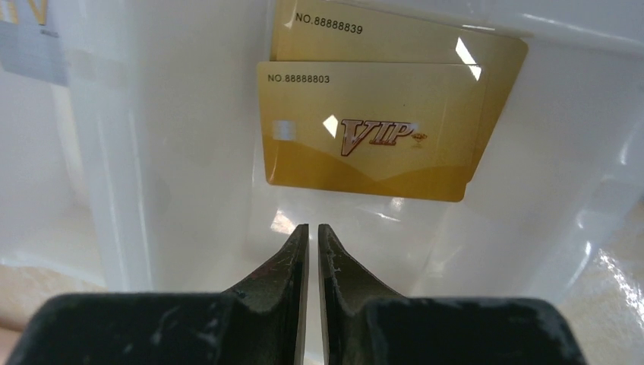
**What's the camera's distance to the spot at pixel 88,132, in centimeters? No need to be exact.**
The depth is 9 centimeters.

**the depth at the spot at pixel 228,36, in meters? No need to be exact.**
About 0.11 meters from the camera.

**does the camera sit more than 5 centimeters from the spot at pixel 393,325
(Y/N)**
N

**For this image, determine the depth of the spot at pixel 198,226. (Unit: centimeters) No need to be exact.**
Maybe 13 centimeters.

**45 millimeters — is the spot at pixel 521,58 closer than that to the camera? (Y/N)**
N

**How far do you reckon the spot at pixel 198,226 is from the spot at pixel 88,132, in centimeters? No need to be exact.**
Around 6 centimeters, point to point.

